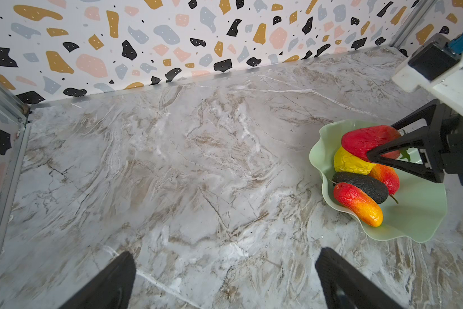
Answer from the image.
Q1. quick check: the pale green fruit bowl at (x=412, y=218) left or right of the tool tip
A1. right

Q2. Teleop check — nudging the hand 27 cm forward, would it still be short of the dark oval fruit at (x=366, y=183)? Return a boolean.
A2. False

Q3. How far must I translate sideways so my jaws align with the elongated red-orange fruit at (x=349, y=195), in centimetres? Digits only. Count right as positive.
A3. 20.5

Q4. Based on this wrist cam shot, is the dark oval fruit at (x=366, y=183) left of where the TCP is now? Return a boolean.
A4. False

Q5. Is the lumpy yellow fruit at (x=349, y=163) on the left or right of the gripper as seen in the photo?
A5. right

Q6. find the forward offset of the pale green fruit bowl from the fingertips along the gripper's pointing direction
Give it in centimetres. Digits only.
A6. 16.9

Q7. If the gripper moves 7.3 cm in the direction it points, is it still short of the elongated red-orange fruit at (x=349, y=195), or not? Return a boolean.
A7. True

